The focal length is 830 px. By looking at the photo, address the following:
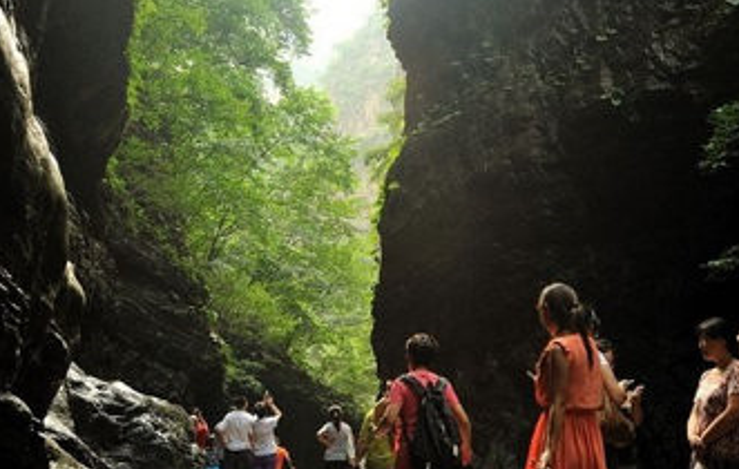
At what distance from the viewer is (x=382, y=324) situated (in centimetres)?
1851

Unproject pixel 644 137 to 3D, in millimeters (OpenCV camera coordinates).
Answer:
(4846, -1751, 15166)

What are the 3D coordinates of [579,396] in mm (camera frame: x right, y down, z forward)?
(1265, 977, 5296)

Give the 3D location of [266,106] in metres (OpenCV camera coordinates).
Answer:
(-3.45, -4.30, 27.29)

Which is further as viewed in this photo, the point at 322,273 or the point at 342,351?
the point at 342,351

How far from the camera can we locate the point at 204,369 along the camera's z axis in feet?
74.5

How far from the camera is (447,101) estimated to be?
1765 centimetres

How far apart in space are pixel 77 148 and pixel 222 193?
11.3 meters

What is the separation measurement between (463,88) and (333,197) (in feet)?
52.6

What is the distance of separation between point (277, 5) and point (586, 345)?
1022 inches

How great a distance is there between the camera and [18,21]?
801 centimetres

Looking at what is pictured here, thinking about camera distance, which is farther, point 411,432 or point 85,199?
point 85,199

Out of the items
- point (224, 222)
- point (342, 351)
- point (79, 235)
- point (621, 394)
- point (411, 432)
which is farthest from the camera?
point (342, 351)

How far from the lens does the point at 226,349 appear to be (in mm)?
24412

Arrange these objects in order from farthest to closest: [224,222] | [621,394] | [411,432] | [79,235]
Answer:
[224,222], [79,235], [411,432], [621,394]

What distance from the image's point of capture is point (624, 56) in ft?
50.6

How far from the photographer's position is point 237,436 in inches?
632

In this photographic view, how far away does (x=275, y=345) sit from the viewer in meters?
29.5

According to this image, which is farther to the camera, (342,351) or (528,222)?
(342,351)

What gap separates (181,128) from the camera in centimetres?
2340

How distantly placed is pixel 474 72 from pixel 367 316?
67.3ft

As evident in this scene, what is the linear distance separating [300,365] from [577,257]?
16858 millimetres

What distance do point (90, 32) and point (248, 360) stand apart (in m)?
17.4
